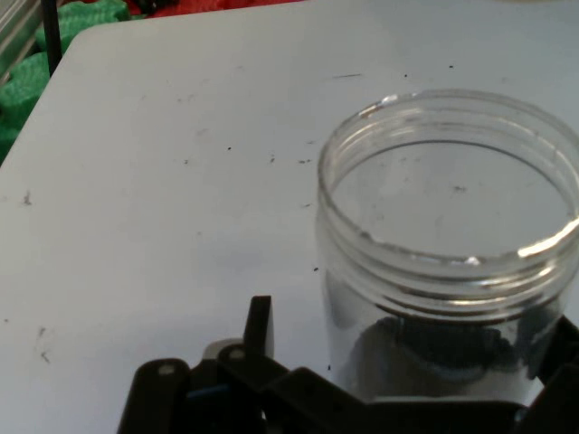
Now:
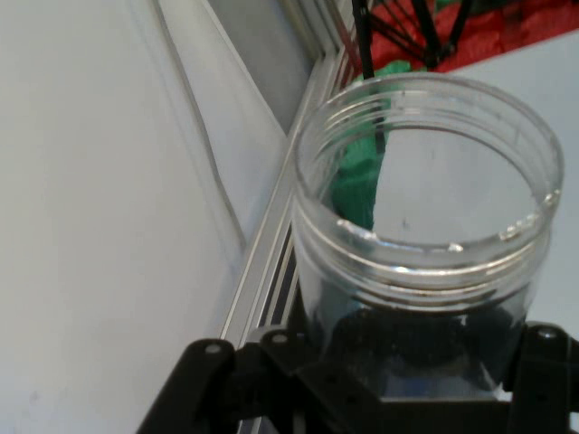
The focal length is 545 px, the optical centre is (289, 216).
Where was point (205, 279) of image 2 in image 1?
out of view
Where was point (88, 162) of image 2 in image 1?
out of view
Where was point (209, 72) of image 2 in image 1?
out of view
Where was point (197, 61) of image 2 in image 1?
out of view
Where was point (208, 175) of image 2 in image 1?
out of view
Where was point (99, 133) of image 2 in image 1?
out of view
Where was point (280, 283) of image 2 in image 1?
out of view
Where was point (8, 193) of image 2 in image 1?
out of view
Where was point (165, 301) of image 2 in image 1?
out of view
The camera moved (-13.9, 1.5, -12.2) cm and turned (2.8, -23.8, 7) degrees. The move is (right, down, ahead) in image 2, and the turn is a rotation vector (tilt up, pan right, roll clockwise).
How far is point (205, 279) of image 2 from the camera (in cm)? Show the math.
Match in image 1: out of view, so can't triangulate
Depth by eye ≈ 68.8 cm
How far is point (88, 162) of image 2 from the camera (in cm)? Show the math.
Match in image 1: out of view, so can't triangulate
Depth by eye ≈ 56.7 cm
